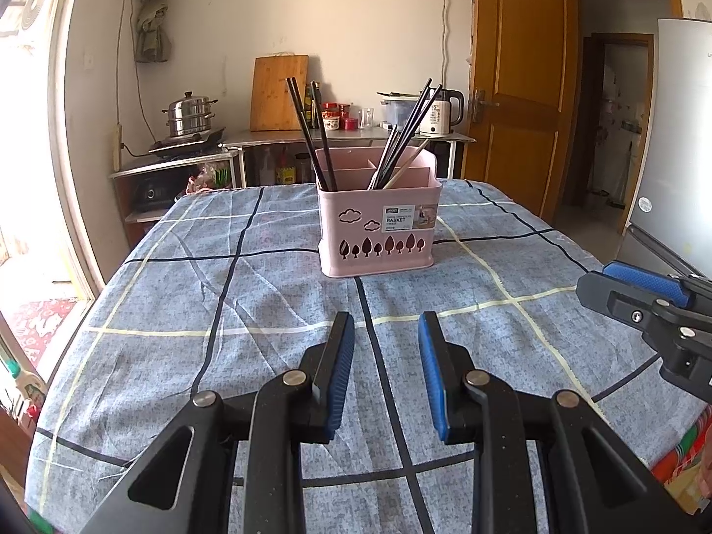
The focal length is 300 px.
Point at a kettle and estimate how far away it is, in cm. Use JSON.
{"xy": [437, 124], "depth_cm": 133.7}
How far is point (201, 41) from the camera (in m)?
1.200
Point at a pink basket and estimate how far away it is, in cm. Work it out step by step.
Location: (377, 230)
Edge pixels: (320, 212), (436, 210)
Apparent size = √((436 − 320)² + (212 − 210)²) = 116 px
True size ≈ 14.1 cm
Distance from the camera = focal length × true size / apparent size = 300 × 14.1 / 116 = 36.5 cm
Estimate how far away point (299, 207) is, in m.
0.554
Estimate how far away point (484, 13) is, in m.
1.185
